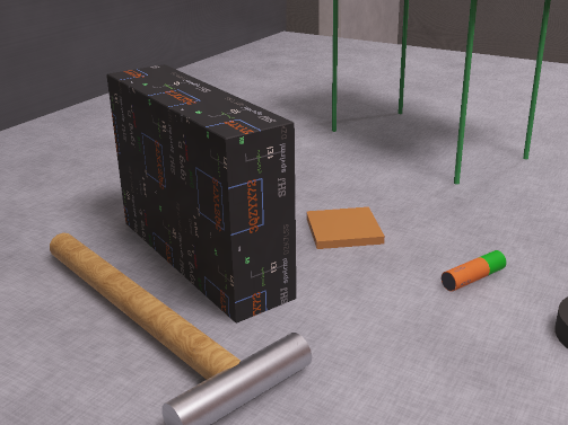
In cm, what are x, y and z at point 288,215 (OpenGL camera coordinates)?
(0.4, -0.3, -56.0)

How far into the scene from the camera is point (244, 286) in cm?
56.0

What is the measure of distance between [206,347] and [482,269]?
26.0 centimetres

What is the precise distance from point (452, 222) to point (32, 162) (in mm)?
527

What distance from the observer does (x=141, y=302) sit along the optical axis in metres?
0.556

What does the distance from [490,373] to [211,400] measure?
0.204 metres

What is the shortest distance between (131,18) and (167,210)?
65.3cm

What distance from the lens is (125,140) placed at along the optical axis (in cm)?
66.6

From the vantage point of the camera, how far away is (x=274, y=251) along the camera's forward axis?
565mm

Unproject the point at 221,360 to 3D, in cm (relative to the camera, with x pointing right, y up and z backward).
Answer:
(-4.3, -10.3, -48.8)

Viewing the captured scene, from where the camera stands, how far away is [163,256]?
2.186 feet

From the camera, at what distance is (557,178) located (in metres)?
0.819

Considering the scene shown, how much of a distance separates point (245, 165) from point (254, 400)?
169 millimetres

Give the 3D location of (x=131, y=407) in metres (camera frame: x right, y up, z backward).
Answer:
(-0.104, -0.134, -0.484)

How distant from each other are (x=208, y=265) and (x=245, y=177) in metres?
0.100

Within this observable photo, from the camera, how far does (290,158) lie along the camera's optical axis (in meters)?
0.539

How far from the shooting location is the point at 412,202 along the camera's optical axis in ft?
2.518

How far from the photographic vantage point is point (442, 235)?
69.8 cm
